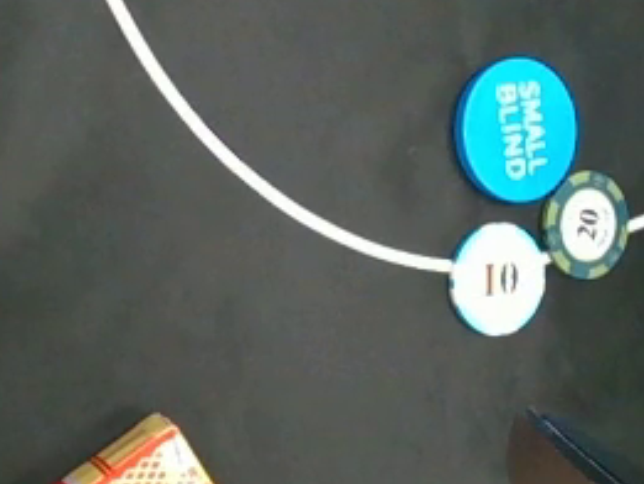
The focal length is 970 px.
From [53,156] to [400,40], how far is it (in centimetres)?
12.4

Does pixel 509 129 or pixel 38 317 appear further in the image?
pixel 509 129

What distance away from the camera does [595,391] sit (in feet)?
1.237

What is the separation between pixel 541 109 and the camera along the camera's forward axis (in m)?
0.353

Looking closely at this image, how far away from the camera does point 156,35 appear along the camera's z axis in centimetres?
29.2

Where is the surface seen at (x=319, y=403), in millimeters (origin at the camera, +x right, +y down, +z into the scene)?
(-1, 54, 321)

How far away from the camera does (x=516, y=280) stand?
35.4 centimetres

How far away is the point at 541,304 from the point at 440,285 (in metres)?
0.046

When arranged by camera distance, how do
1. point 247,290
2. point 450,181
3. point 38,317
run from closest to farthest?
1. point 38,317
2. point 247,290
3. point 450,181

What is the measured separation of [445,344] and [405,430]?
1.32 inches

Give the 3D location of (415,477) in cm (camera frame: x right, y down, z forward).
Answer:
(3.3, 8.3, 33.9)

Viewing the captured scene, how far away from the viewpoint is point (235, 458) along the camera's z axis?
30.7 centimetres

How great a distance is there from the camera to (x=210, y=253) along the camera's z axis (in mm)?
302

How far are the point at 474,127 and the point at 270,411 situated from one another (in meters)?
0.120

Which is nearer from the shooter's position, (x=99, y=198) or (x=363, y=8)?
(x=99, y=198)

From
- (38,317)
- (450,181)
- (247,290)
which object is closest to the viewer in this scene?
(38,317)

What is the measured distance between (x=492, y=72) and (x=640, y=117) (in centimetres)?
7.5

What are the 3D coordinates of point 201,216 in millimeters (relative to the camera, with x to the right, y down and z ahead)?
(-38, -8, 300)

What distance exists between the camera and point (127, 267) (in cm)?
28.9

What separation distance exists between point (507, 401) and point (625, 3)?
0.156 metres

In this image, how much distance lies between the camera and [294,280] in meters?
0.315

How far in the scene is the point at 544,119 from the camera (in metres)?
0.354
